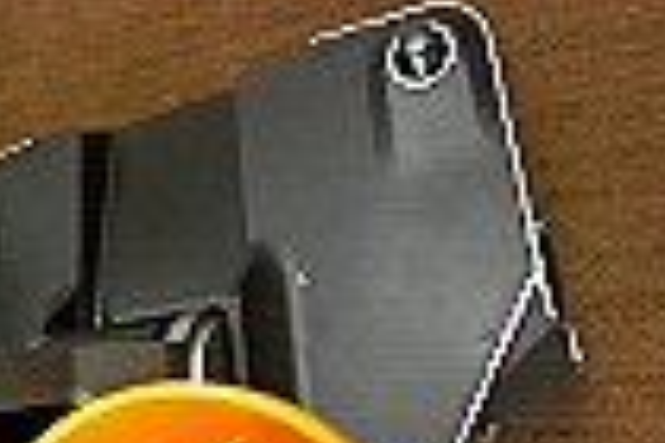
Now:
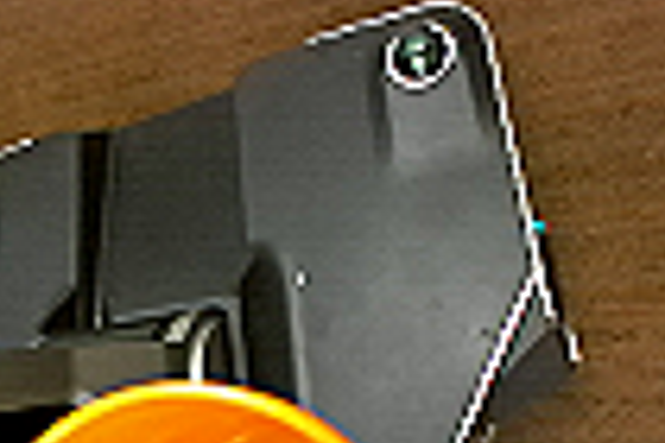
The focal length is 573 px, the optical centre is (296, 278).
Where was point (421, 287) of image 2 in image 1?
[421, 287]
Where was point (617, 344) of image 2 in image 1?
[619, 343]
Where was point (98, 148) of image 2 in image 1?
[98, 148]
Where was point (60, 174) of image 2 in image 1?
[60, 174]
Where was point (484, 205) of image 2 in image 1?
[484, 204]
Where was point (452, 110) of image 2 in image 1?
[453, 110]
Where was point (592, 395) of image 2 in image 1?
[594, 395]
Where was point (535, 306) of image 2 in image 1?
[535, 306]
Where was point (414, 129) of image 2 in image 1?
[415, 129]
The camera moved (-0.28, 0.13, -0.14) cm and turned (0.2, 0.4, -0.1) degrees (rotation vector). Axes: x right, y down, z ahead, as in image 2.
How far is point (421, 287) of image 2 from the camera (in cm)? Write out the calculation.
Match in image 1: (421, 287)
Lens distortion: small
Corrected for the turn = (421, 287) rotated by (-0.2, -0.4, 0.1) degrees = (417, 289)
Disparity in x = 417 - 421 = -4 px, too small to triangulate
Estimated depth: about 43.2 cm
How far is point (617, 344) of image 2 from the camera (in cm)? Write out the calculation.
Match in image 1: (619, 343)
Lens distortion: small
Corrected for the turn = (619, 343) rotated by (-0.2, -0.4, 0.1) degrees = (614, 345)
Disparity in x = 614 - 617 = -3 px, too small to triangulate
Estimated depth: about 50.3 cm
